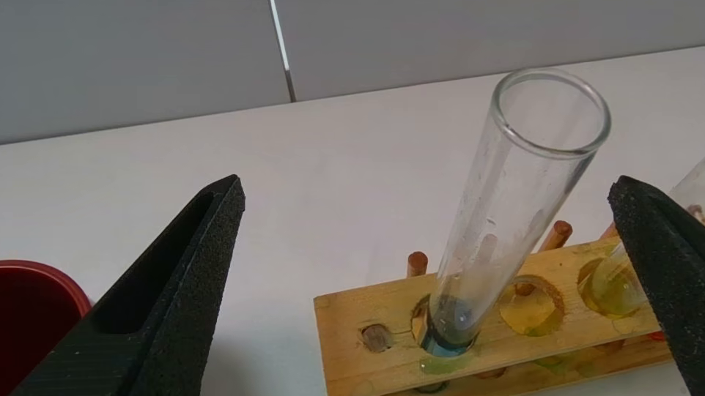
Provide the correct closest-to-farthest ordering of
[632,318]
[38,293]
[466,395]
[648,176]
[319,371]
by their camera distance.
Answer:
[632,318] < [38,293] < [466,395] < [319,371] < [648,176]

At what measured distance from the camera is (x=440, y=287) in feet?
0.42

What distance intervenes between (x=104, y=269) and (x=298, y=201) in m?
0.12

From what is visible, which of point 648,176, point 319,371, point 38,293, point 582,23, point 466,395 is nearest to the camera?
point 38,293

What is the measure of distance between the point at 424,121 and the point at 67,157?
9.47 inches

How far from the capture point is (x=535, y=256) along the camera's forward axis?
0.17 metres

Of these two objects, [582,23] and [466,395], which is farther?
[582,23]

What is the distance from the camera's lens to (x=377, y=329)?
15.5 cm

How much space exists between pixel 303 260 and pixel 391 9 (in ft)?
0.53

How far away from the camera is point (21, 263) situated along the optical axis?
172 mm

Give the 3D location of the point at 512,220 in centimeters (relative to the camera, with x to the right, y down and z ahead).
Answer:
(3.1, 0.4, 9.0)

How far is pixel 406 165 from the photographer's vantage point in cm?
30.8

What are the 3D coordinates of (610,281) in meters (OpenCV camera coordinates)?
(0.082, 0.027, 0.144)

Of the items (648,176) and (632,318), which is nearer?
(632,318)

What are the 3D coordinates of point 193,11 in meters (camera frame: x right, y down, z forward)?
(-0.089, -0.105, 0.274)

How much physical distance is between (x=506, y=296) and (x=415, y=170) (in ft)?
0.50

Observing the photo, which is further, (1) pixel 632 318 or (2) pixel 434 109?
(2) pixel 434 109

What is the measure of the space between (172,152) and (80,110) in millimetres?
63

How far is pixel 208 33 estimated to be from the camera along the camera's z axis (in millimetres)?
287

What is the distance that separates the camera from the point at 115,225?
0.29 metres

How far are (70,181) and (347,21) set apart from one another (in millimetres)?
204

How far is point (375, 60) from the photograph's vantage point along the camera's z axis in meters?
0.32

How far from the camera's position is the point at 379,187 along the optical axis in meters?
0.30
